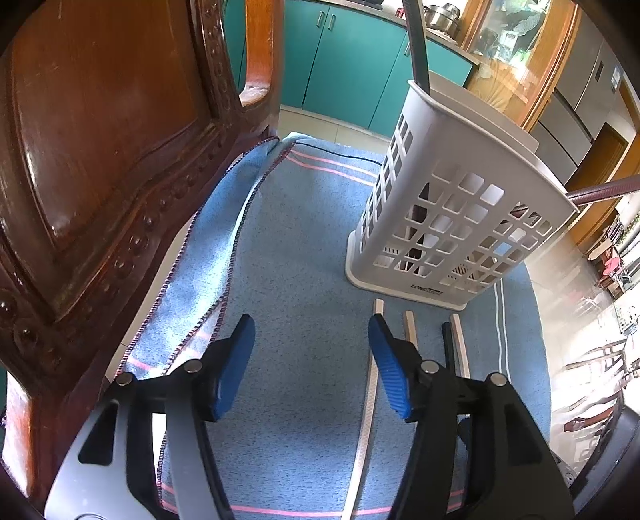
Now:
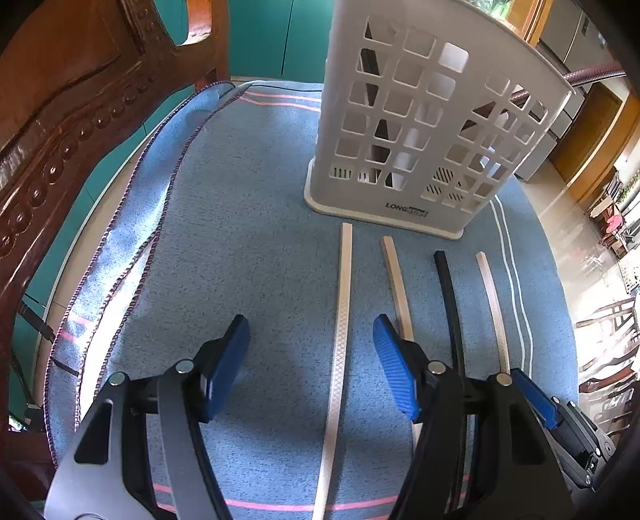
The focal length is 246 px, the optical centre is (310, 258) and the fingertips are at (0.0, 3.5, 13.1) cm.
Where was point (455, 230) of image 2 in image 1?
[460, 303]
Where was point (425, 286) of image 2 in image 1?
[433, 350]
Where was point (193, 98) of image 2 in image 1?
[246, 155]
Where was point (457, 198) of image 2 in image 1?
[467, 284]
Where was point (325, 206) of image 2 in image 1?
[362, 282]
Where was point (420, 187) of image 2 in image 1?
[440, 276]
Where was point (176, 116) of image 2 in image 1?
[230, 171]
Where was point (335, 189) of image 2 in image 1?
[374, 272]
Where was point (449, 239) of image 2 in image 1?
[455, 310]
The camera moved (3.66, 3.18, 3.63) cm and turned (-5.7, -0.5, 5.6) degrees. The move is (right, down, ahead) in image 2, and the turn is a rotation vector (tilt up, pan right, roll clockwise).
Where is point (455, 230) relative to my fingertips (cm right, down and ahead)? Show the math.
In image 1: (460, 303)
Lens distortion: too large to triangulate
Estimated depth ≈ 17.0 cm
Right of the camera ≈ 11.5 cm
Down from the camera ≈ -2.2 cm
Offset = (right, down, depth) - fingertips = (11.5, -2.2, 17.0) - (0.0, 3.5, 13.1) = (11.5, -5.7, 3.9) cm
If I closed now, would that point be between the fingertips? no
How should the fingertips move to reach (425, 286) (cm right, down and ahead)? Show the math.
In image 1: (433, 350)
Lens distortion: too large to triangulate
Estimated depth ≈ 15.0 cm
Right of the camera ≈ 7.7 cm
Down from the camera ≈ 1.9 cm
Offset = (right, down, depth) - fingertips = (7.7, 1.9, 15.0) - (0.0, 3.5, 13.1) = (7.7, -1.6, 1.9) cm
If I closed now, would that point be between the fingertips? no
